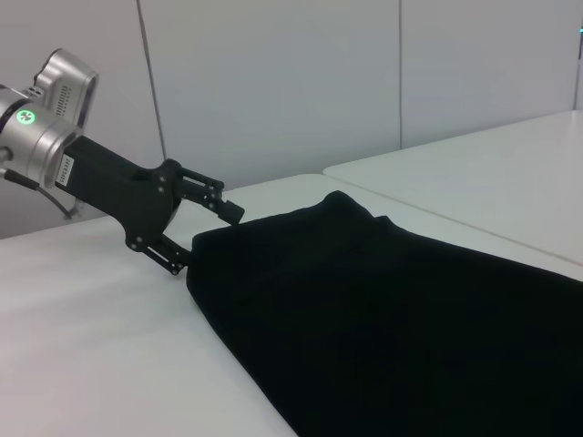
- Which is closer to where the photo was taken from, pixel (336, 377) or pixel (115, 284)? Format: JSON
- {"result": "pixel (336, 377)"}
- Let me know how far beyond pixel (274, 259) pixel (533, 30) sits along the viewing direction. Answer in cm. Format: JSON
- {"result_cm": 47.0}
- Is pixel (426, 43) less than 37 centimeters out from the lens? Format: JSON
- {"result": false}
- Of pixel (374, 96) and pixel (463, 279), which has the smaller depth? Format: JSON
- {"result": "pixel (463, 279)"}
